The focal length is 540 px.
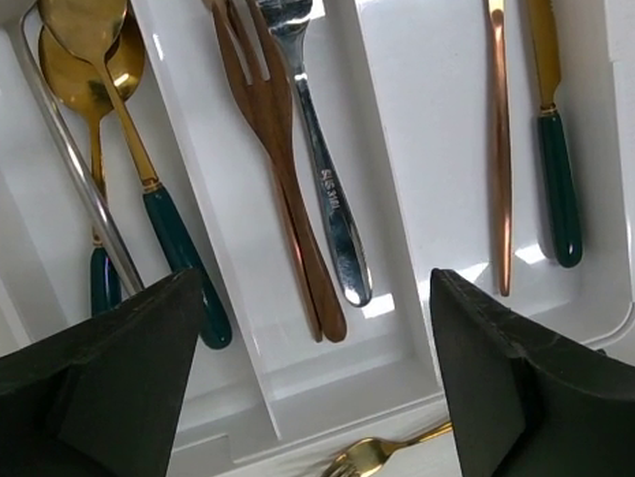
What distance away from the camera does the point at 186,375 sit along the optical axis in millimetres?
140

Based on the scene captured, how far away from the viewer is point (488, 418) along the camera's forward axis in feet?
0.307

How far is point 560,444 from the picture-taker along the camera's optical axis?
0.064m

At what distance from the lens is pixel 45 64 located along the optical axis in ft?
0.694

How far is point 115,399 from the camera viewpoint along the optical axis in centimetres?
9.6

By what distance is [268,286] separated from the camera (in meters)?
0.261

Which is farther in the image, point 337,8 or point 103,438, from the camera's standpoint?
point 337,8

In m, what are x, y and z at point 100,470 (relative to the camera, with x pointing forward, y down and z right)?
(0.090, 0.039, -0.036)

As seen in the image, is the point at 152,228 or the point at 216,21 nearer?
the point at 216,21

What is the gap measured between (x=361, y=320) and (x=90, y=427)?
197 mm

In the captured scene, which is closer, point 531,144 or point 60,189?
point 60,189

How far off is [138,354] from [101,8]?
0.154m

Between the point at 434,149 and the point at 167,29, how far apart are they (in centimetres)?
13.1

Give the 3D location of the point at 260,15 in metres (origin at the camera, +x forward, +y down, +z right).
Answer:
(0.214, -0.090, -0.023)

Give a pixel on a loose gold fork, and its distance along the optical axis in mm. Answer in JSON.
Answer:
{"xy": [363, 462], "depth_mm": 304}

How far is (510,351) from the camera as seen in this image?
86 mm

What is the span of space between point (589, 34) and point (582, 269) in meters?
0.123

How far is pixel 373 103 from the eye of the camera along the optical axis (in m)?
0.236
